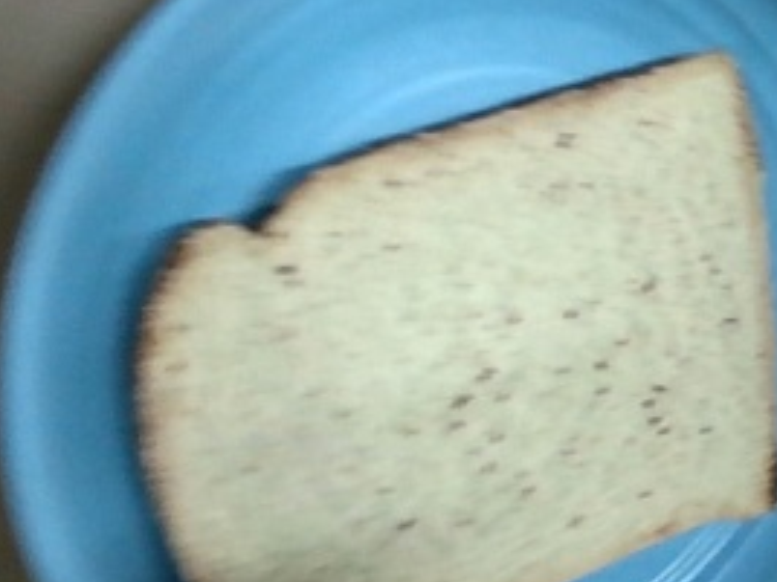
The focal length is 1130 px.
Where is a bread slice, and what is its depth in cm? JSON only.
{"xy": [468, 357], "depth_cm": 22.5}
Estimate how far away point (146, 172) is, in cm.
19.3
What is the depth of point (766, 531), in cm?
27.7
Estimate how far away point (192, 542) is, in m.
0.210
